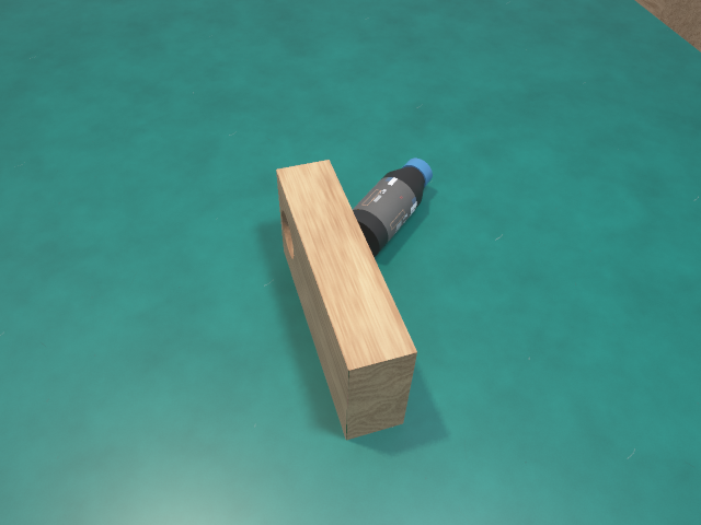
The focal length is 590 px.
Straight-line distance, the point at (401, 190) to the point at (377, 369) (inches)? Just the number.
8.9
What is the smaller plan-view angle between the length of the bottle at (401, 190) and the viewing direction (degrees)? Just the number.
32
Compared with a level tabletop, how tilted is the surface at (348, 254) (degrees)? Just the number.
0
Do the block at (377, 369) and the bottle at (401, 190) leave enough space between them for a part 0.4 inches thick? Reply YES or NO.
NO
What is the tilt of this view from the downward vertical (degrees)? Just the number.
41
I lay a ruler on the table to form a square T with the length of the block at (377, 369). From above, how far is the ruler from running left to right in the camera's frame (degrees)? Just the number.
19
